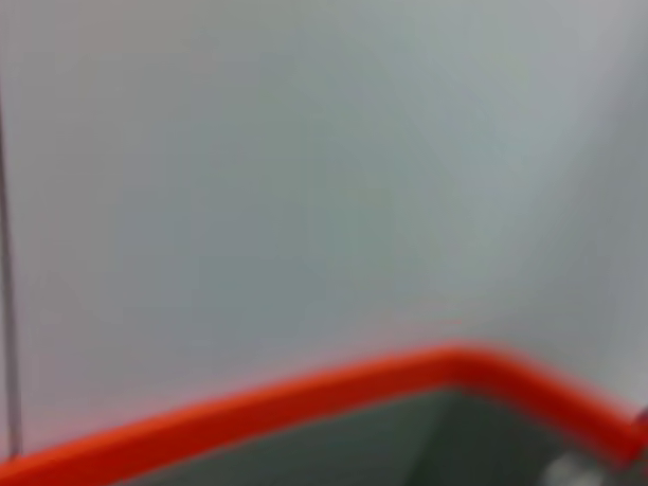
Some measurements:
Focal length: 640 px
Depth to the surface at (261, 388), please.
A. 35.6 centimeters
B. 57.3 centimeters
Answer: A
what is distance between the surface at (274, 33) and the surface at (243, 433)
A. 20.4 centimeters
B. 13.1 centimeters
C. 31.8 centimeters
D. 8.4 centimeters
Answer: A
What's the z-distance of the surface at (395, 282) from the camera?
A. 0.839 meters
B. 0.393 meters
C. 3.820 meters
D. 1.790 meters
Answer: B
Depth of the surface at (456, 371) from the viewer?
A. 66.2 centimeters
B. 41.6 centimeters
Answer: B
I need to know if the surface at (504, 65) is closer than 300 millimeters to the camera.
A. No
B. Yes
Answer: A
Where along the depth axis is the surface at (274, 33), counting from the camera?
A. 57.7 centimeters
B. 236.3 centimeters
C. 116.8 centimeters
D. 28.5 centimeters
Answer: D
